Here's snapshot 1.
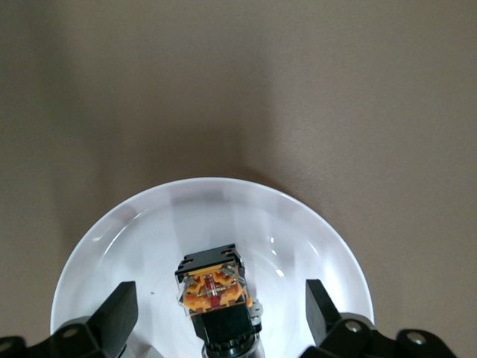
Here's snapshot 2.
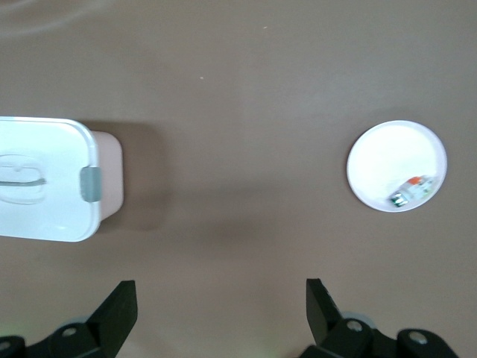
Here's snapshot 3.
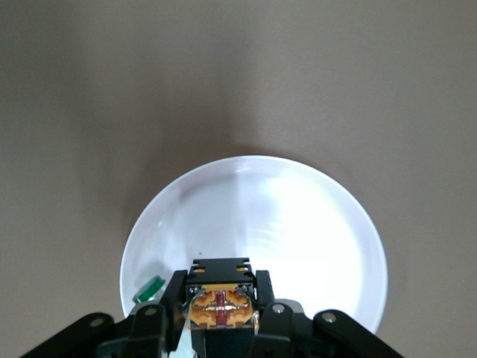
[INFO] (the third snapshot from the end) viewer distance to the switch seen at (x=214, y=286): 14.9cm
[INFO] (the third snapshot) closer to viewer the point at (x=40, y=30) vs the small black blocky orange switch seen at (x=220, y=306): The small black blocky orange switch seen at (x=220, y=306)
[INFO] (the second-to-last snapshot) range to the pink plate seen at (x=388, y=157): 58.3cm
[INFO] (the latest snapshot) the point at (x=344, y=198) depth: 19.7cm
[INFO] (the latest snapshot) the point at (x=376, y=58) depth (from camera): 19.8cm
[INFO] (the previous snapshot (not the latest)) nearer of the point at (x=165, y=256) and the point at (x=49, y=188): The point at (x=49, y=188)
